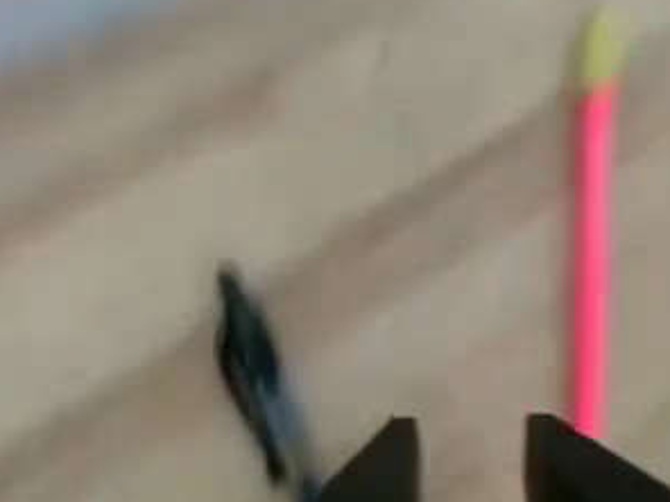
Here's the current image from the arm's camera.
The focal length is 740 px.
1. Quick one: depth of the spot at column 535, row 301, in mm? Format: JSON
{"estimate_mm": 200}
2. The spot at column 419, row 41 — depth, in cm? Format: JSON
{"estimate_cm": 20.5}
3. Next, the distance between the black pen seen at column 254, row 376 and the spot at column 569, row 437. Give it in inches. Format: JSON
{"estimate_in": 4.0}
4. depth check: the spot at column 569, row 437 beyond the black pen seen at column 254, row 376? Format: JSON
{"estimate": false}
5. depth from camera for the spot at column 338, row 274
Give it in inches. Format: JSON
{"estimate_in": 7.5}
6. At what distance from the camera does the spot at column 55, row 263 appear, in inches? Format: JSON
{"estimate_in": 7.0}
